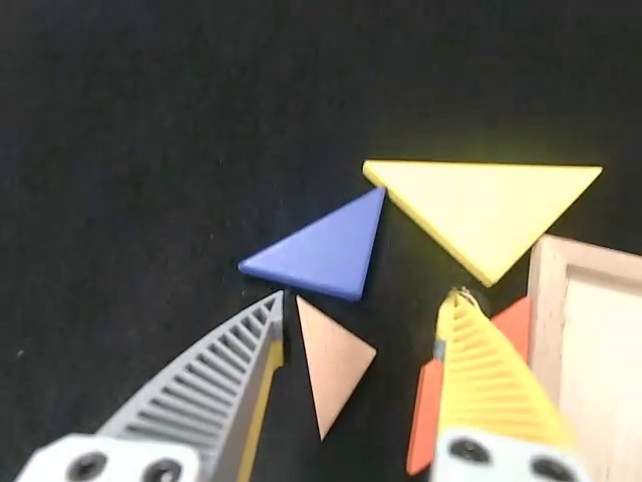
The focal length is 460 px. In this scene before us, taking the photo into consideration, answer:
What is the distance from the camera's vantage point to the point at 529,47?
209 mm

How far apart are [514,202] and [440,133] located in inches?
1.67

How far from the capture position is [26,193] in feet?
0.612

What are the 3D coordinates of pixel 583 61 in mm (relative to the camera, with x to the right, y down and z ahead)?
(123, -78, 206)

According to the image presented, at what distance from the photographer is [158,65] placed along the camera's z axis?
20.8 centimetres

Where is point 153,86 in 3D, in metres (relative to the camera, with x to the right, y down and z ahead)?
(-0.070, -0.066, 0.204)

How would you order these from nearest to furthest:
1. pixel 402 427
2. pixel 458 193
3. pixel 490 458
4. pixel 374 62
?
pixel 490 458, pixel 402 427, pixel 458 193, pixel 374 62

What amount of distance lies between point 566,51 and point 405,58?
0.240 ft

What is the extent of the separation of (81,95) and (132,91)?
2.2 cm

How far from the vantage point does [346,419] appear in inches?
6.16

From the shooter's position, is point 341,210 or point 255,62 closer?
point 341,210

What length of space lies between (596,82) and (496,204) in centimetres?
8.2

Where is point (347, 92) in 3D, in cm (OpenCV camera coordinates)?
(1.6, -6.3, 20.2)

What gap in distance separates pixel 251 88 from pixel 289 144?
0.108ft

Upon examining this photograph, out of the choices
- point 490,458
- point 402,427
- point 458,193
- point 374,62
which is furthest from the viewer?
point 374,62

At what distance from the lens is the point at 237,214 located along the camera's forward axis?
183mm

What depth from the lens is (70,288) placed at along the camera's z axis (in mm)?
173

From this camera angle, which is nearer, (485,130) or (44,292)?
(44,292)

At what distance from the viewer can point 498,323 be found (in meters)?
0.161

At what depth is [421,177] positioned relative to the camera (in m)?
0.182

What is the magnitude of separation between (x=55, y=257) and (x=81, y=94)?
0.246 feet

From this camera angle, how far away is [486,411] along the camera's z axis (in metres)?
0.088
